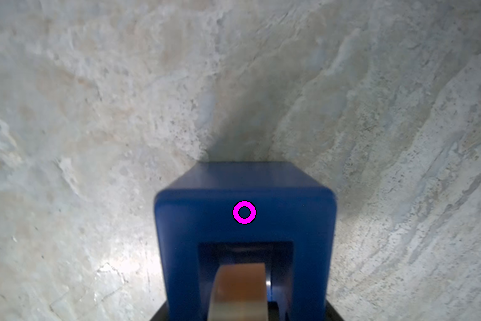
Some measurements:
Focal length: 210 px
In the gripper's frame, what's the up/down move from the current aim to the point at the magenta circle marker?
Offset is 2.1 inches up.
